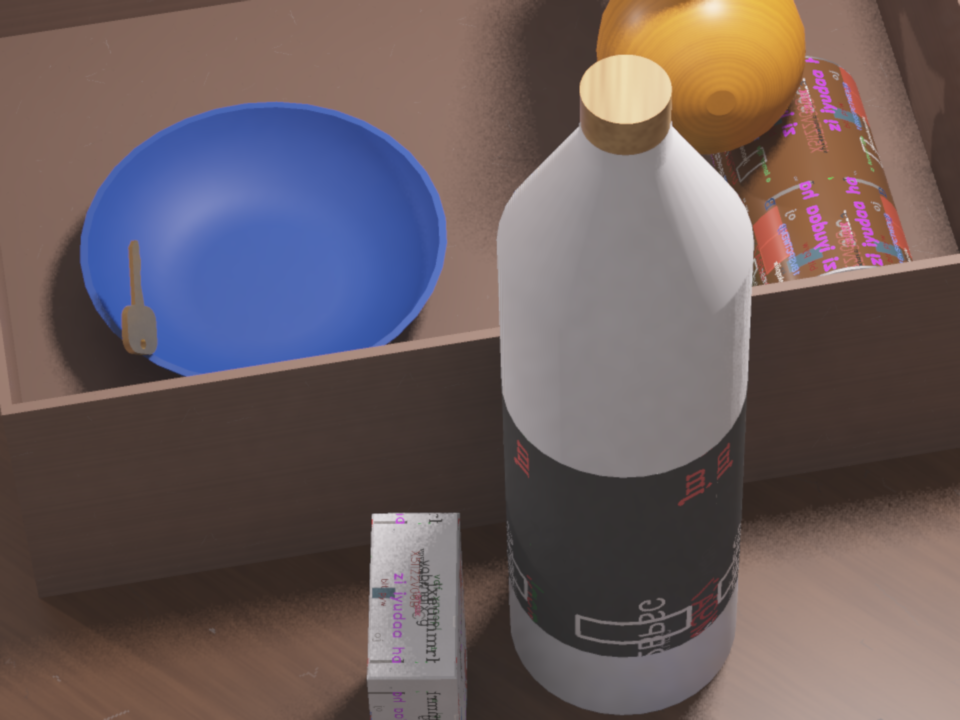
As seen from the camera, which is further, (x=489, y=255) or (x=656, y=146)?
(x=489, y=255)

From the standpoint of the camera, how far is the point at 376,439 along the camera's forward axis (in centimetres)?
151.4

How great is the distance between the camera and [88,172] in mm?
1684

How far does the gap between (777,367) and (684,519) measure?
0.402ft

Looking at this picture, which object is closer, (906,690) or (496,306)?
(906,690)

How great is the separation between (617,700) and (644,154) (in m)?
0.29

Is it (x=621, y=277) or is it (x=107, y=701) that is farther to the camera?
(x=107, y=701)

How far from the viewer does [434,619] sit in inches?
56.10

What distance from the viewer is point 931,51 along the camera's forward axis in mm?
1637

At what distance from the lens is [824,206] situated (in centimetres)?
157.7

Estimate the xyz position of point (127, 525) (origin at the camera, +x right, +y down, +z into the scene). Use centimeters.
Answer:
(-13.6, 6.4, 152.8)

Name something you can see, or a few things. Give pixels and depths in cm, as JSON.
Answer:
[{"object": "bottle", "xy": [624, 402], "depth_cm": 135.8}, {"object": "bowl", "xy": [266, 237], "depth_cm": 165.5}]

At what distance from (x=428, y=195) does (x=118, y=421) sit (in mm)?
214

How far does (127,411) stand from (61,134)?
258 millimetres

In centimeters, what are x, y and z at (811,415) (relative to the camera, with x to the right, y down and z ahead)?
(13.0, 2.2, 155.3)

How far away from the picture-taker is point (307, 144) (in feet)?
5.46

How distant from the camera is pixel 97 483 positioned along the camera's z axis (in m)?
1.50

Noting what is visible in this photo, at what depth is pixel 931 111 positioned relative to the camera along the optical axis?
1.66 meters
